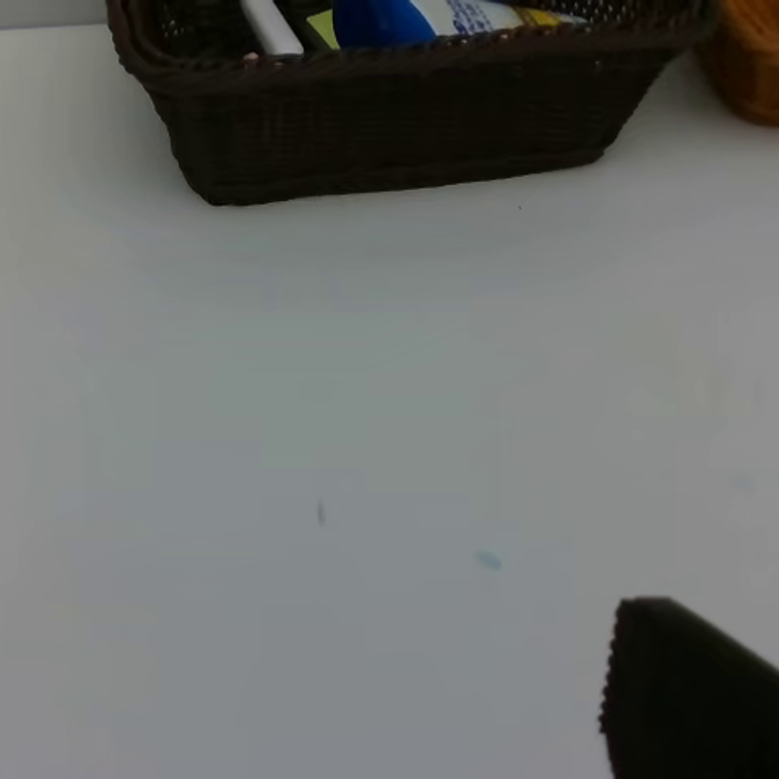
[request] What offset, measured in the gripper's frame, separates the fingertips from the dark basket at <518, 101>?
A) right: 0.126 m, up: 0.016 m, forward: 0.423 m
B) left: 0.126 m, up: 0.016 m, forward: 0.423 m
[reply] A
